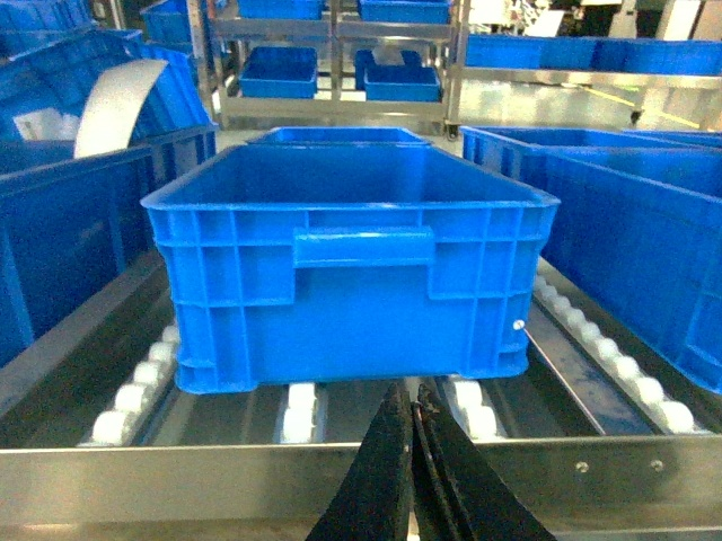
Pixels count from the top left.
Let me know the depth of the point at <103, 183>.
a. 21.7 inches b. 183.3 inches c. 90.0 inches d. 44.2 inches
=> a. 21.7 inches
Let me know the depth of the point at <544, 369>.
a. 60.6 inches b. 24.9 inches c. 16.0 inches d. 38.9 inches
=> c. 16.0 inches
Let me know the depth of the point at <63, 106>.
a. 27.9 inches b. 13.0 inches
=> a. 27.9 inches
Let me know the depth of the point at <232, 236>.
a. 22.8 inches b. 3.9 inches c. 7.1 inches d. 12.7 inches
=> d. 12.7 inches
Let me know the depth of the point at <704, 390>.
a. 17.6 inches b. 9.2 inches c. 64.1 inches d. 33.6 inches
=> a. 17.6 inches
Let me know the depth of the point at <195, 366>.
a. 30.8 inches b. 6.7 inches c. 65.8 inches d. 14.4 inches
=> d. 14.4 inches
